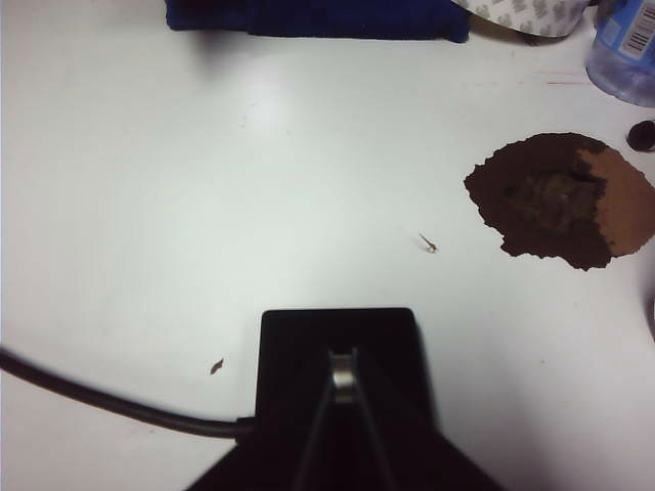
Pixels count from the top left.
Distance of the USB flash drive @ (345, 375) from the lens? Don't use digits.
Nine centimetres.
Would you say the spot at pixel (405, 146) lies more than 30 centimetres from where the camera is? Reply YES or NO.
NO.
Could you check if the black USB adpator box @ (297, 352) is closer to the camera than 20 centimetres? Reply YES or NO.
YES.
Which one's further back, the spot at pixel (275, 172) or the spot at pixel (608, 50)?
The spot at pixel (608, 50).
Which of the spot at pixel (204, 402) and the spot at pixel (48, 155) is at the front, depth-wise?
The spot at pixel (204, 402).
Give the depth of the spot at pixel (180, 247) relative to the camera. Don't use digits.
Nineteen centimetres.
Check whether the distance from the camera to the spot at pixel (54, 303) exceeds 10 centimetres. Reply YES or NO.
YES.
